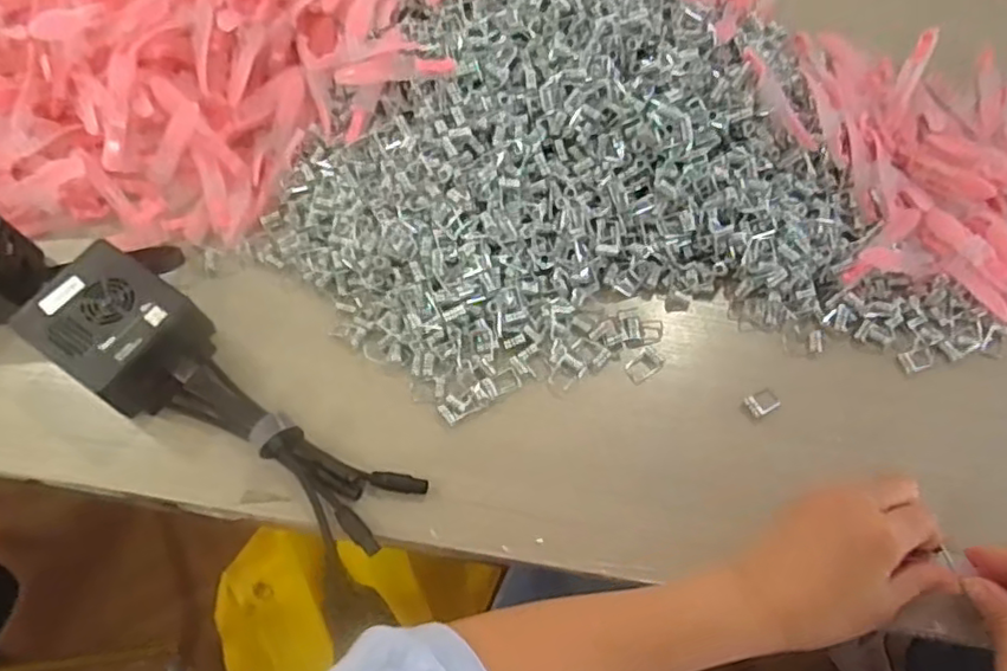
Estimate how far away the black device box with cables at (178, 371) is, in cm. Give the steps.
Endpoints: (33, 294), (377, 552)
True span: about 24.7 cm
Span in pixels = sqrt((377 - 33)^2 + (552 - 294)^2) = 430 px
Focal length: about 710 px
Distance = focal length * true span / span in pixels = 710 * 24.7 / 430 = 40.8 cm
